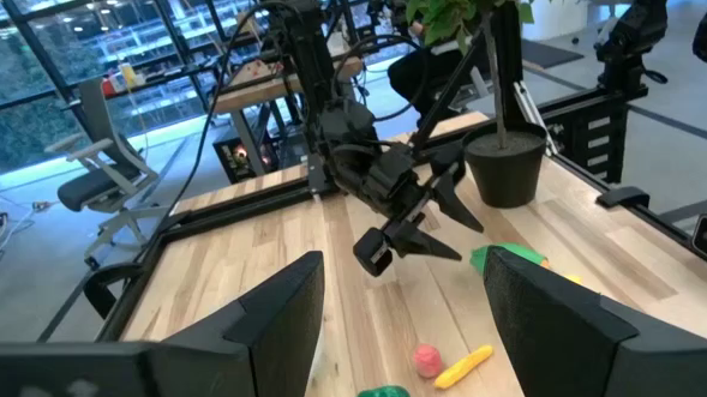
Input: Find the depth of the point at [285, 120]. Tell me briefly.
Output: The camera is 3.51 meters from the point at [285, 120].
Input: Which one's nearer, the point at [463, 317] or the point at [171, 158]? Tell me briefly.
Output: the point at [463, 317]
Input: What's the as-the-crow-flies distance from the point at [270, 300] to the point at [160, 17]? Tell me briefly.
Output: 4.53 meters
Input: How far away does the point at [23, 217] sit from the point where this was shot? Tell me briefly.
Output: Somewhere near 3.66 meters.
